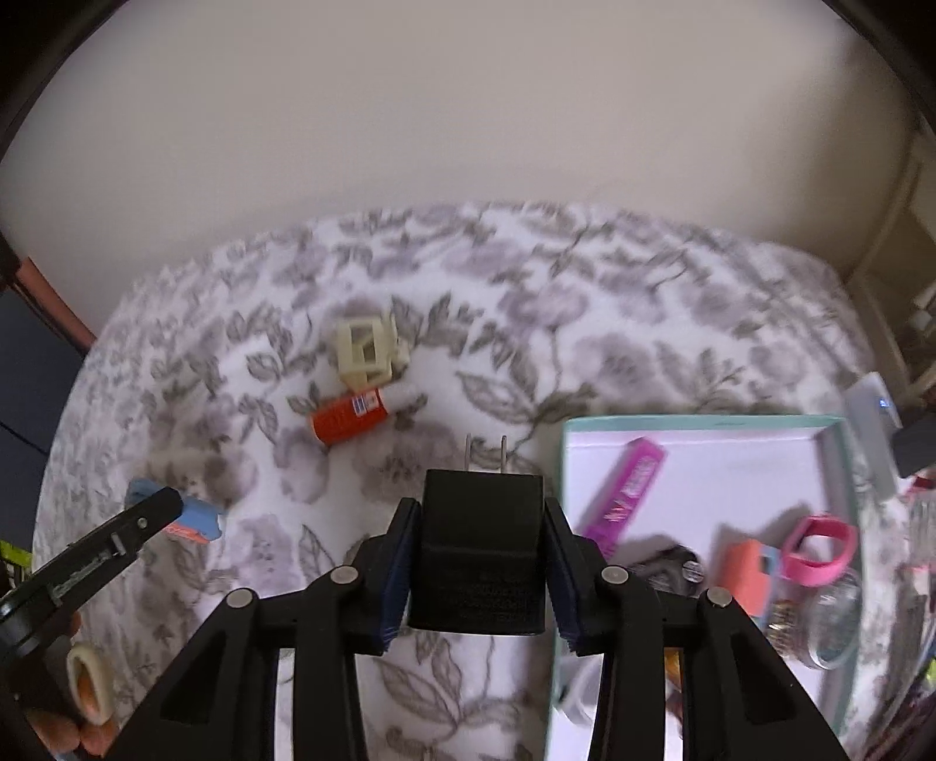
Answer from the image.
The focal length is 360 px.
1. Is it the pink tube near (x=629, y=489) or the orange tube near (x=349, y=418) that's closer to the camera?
The pink tube
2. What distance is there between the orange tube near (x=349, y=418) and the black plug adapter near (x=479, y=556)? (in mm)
159 mm
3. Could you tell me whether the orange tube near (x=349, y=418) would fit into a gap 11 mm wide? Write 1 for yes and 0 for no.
0
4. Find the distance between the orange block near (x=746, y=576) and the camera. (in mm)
144 mm
